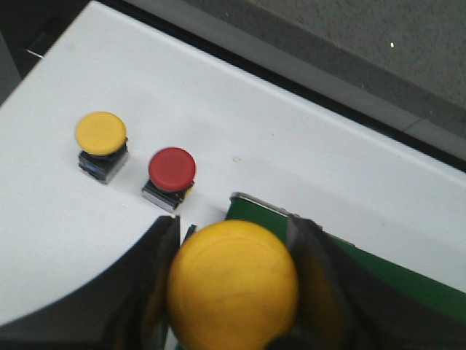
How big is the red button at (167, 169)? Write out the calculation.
Physical span ~ 3.6 cm
Opposite edges: (148, 169), (195, 169)
Apparent span = 195 - 148 = 47 px
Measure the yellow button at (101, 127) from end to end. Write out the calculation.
Physical span ~ 3.6 cm
Opposite edges: (101, 111), (101, 155)
Apparent span = 155 - 111 = 44 px
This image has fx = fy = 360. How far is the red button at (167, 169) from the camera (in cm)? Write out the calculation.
Depth = focal length * physical span / apparent span = 360 * 3.6 / 47 = 27.6 cm
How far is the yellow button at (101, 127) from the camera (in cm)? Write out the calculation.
Depth = focal length * physical span / apparent span = 360 * 3.6 / 44 = 29.5 cm
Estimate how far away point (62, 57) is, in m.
0.375
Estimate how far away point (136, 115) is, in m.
0.372
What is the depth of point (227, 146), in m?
0.385
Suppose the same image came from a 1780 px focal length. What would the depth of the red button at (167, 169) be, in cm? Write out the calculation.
Depth = focal length * physical span / apparent span = 1780 * 3.6 / 47 = 136.3 cm
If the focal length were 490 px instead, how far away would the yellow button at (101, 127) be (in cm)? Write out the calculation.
Depth = focal length * physical span / apparent span = 490 * 3.6 / 44 = 40.1 cm
